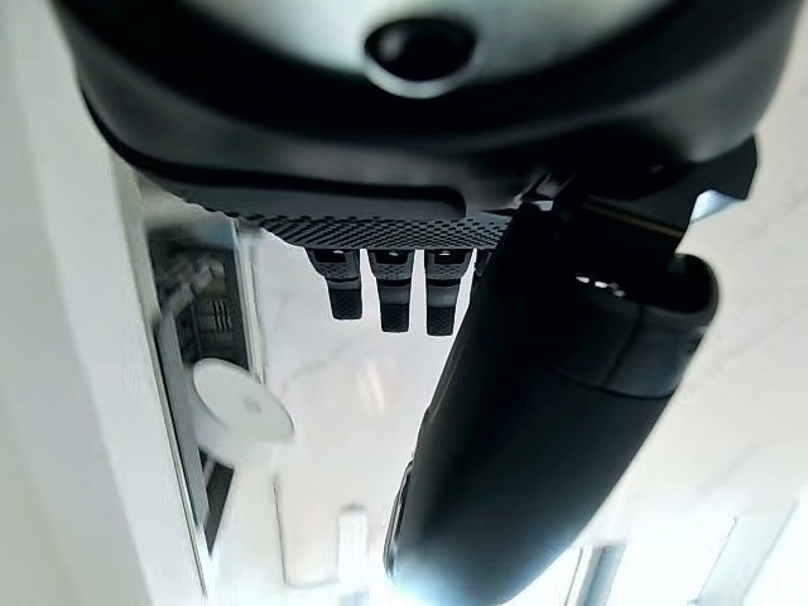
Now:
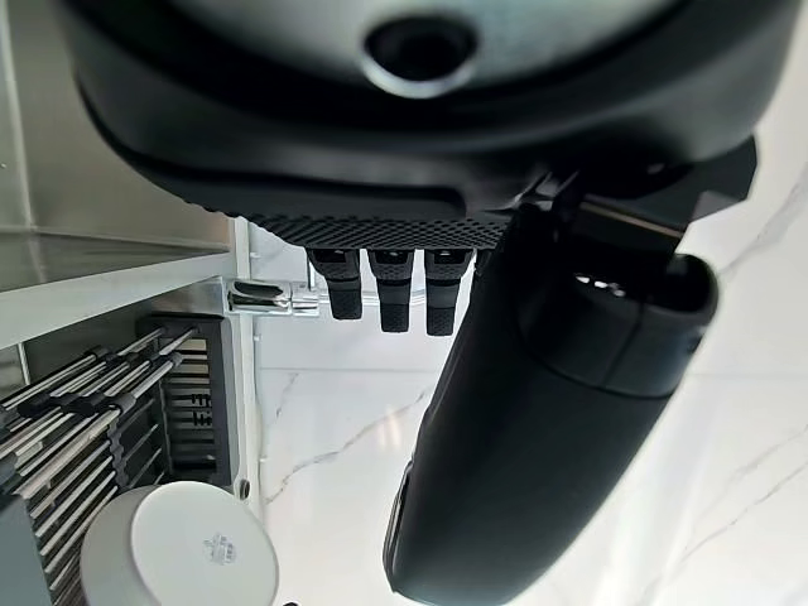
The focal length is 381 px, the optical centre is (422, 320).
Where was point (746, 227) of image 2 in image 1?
hidden
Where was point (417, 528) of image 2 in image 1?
on the gripper
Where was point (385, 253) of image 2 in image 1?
on the gripper
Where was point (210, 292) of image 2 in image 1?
hidden
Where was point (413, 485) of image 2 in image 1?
on the gripper
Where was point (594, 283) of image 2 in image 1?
on the gripper
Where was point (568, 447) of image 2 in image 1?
on the gripper
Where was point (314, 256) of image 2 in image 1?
on the gripper
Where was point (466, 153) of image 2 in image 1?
on the gripper
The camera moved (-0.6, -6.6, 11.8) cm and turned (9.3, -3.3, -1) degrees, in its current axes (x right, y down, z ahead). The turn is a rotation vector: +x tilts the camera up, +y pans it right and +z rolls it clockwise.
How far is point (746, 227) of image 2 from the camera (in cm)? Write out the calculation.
In image 1: hidden, so can't triangulate
Depth by eye ≈ 52.6 cm
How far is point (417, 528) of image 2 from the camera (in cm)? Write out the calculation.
In image 1: it moves with the camera, so can't triangulate
Depth by eye ≈ 8.3 cm
